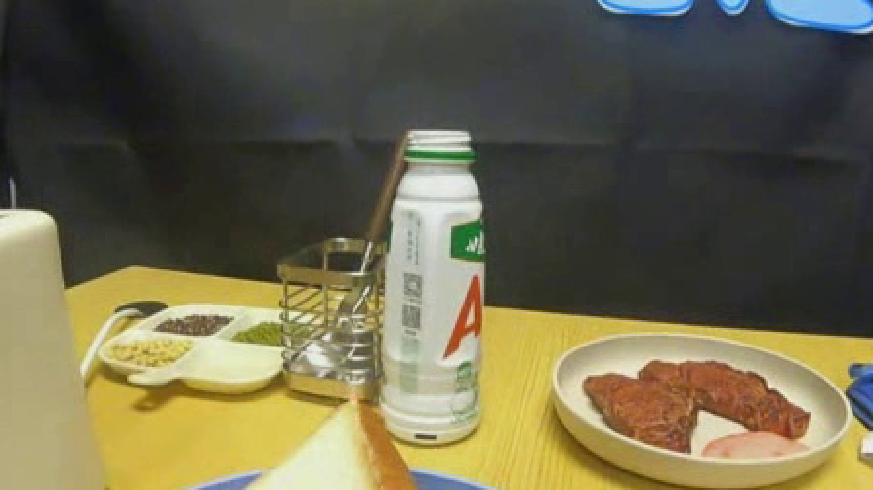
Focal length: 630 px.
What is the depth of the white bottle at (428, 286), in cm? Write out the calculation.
Real size ≈ 5.6 cm
Edge pixels: (385, 285), (483, 288)
Apparent size = √((483 − 385)² + (288 − 285)²) = 98 px
Distance = focal length × real size ÷ apparent size = 630 × 5.6 ÷ 98 = 36.0 cm
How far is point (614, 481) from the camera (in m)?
0.323
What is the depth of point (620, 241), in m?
0.653
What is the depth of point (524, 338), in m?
0.571
